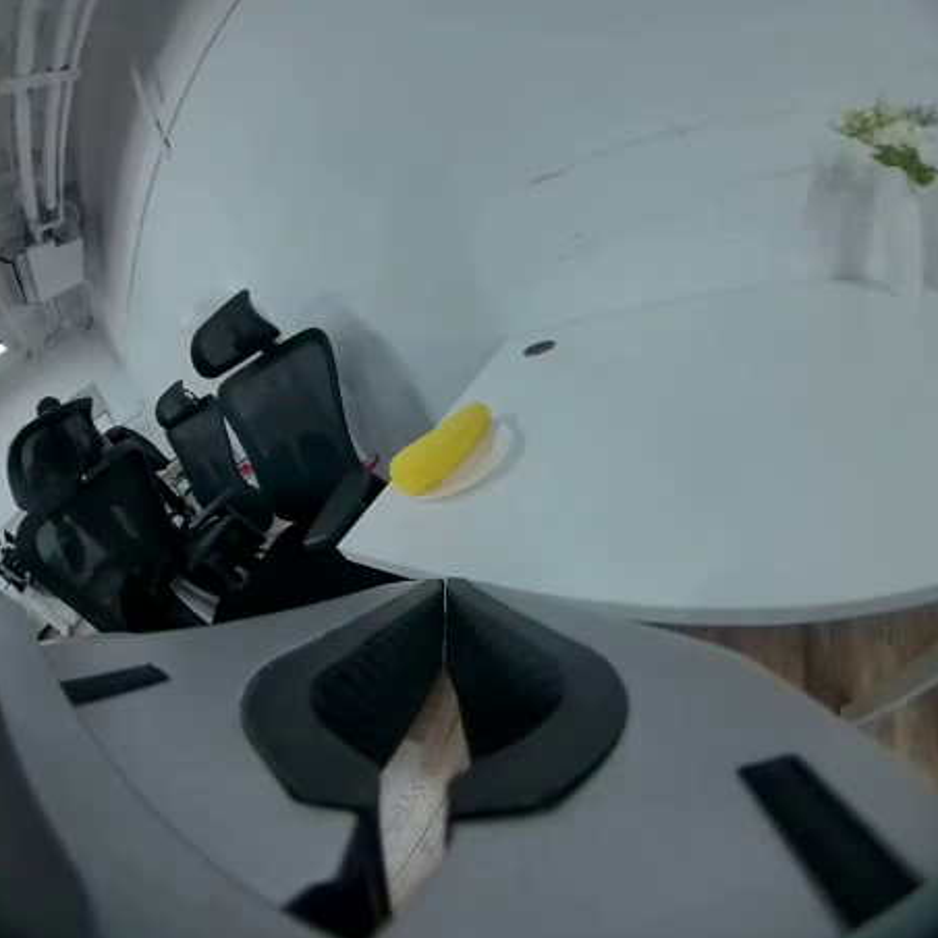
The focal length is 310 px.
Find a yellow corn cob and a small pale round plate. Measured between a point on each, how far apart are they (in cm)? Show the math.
Yellow corn cob: at (422, 463), depth: about 34.6 cm
Small pale round plate: at (486, 457), depth: about 36.4 cm
Difference in the image plane: about 7.4 cm
Depth difference = 36.4 - 34.6 = 1.8 cm
Total distance = sqrt(difference in the image plane^2 + depth difference^2) = sqrt(7.4^2 + 1.8^2) = 7.6 cm
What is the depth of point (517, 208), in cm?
58.4
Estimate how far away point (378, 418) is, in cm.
120.2
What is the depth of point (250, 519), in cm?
131.5
